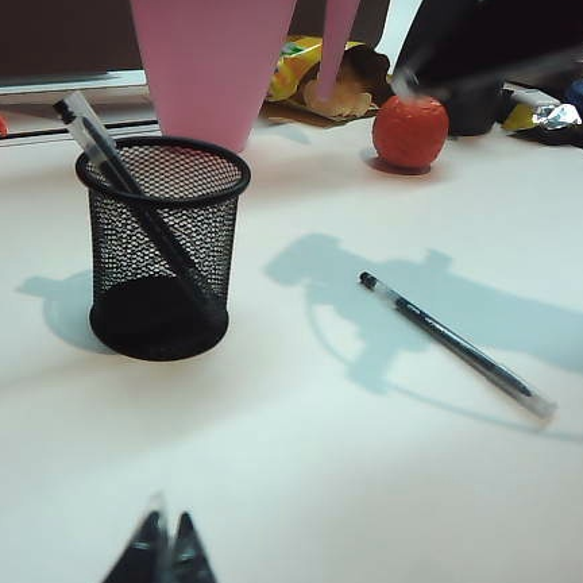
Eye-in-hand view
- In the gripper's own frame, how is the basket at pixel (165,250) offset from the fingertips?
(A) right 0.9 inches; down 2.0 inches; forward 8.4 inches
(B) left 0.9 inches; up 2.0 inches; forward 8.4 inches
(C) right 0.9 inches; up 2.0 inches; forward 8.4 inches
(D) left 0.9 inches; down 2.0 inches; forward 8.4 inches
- (D)
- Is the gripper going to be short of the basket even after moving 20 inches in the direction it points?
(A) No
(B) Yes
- (A)
